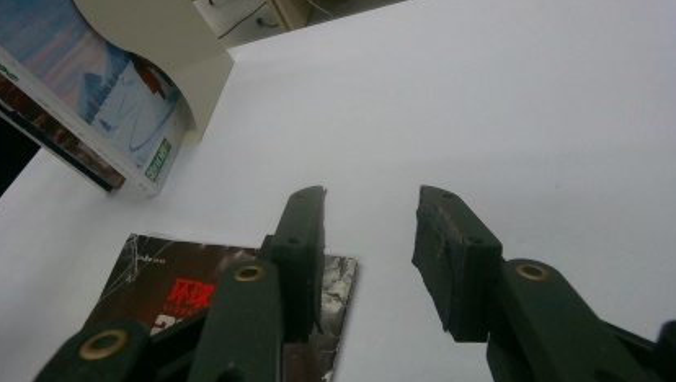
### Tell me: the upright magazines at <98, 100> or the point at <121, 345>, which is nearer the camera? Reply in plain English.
The point at <121, 345> is closer to the camera.

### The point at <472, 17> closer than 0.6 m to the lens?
Yep.

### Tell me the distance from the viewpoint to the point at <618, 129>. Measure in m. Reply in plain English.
Approximately 0.211 m.

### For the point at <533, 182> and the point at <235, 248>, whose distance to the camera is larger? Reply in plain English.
That would be the point at <235, 248>.

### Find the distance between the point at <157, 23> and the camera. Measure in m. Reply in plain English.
0.332 m or so.

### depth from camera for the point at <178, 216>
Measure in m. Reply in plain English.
Looks like 0.318 m.

